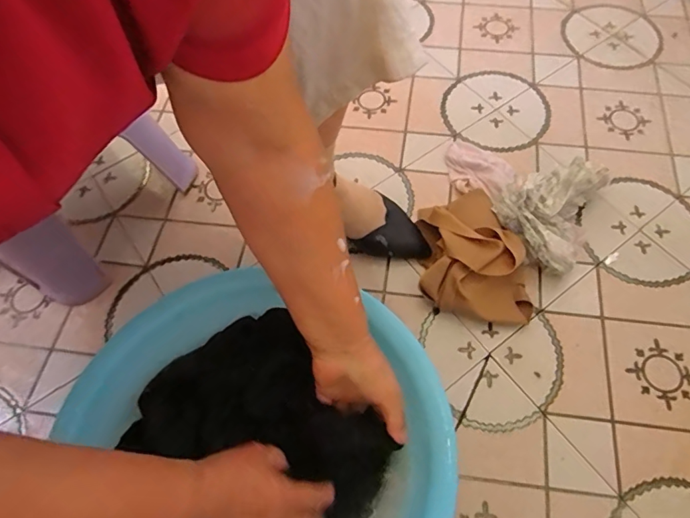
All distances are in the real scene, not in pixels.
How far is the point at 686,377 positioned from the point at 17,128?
2.211 ft

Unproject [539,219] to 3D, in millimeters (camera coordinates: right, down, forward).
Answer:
(252, -51, 590)

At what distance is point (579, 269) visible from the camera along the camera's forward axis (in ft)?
2.052

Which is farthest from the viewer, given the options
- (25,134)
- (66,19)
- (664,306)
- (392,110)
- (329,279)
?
(392,110)

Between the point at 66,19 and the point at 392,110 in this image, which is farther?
the point at 392,110

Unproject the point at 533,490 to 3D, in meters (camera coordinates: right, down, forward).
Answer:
(0.210, 0.257, 0.508)

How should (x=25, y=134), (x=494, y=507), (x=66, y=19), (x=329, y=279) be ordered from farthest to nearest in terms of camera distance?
(x=494, y=507), (x=329, y=279), (x=25, y=134), (x=66, y=19)

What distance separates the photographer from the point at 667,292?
0.594 m

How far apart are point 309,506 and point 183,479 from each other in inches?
4.80

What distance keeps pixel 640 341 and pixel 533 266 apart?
0.159 m

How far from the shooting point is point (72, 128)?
0.231m

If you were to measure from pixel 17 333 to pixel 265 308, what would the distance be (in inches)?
13.93

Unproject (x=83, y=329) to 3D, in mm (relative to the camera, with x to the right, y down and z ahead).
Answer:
(-346, 94, 649)

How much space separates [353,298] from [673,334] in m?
0.434

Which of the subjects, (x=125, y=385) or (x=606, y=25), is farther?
(x=606, y=25)

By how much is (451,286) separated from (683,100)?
0.552m

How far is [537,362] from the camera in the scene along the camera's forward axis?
57.1cm

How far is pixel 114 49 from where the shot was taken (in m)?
0.222

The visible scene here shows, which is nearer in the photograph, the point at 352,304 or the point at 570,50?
the point at 352,304

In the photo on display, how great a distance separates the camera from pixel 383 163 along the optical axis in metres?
0.740

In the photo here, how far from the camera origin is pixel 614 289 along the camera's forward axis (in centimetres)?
60.8

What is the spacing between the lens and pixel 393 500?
473mm

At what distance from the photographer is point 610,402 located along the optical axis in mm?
539
